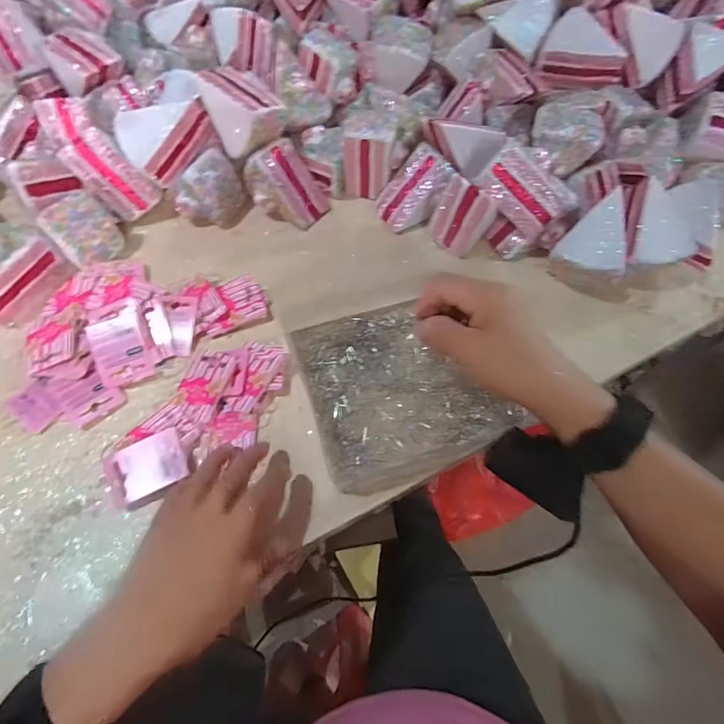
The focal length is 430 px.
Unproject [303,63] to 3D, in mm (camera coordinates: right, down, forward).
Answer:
(-68, -346, 498)

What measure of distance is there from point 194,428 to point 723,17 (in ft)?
2.446

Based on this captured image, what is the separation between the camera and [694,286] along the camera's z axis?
1.602 feet

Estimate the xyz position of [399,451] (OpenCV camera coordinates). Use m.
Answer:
(0.033, 0.079, 0.378)

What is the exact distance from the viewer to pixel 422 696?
44.7cm

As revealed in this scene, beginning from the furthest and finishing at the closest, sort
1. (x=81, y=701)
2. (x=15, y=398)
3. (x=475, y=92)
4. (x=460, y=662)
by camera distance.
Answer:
(x=460, y=662)
(x=475, y=92)
(x=15, y=398)
(x=81, y=701)

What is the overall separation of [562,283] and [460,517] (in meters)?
0.727

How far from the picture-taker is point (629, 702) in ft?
3.404

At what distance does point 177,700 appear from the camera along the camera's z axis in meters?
0.519

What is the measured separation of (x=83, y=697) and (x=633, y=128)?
67.3 centimetres

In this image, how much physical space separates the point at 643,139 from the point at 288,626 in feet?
3.696

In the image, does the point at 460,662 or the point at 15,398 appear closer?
the point at 15,398

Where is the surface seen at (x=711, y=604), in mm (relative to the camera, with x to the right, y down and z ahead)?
(220, 153, 270)

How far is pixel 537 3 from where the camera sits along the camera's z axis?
507 mm

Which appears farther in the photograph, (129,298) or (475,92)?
(475,92)

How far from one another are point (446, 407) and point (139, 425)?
0.275 meters

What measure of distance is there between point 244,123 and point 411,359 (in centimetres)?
30.9

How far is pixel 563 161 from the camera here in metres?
0.466

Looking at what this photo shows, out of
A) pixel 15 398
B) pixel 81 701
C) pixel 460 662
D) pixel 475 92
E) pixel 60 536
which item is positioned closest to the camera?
pixel 81 701

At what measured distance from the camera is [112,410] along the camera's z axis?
1.284 feet

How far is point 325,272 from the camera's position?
0.484 meters

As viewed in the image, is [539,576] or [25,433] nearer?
[25,433]

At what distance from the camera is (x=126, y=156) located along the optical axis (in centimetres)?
45.4
